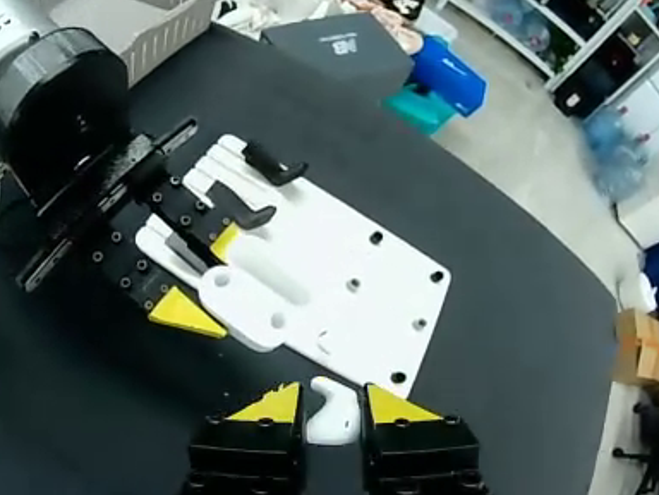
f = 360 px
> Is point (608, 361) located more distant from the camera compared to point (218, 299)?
yes
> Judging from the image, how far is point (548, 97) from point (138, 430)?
129.8 inches
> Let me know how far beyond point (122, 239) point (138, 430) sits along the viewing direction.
3.4 inches
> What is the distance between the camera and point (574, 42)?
83.1 inches
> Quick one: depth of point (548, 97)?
96.6 inches
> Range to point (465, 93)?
48.0 inches
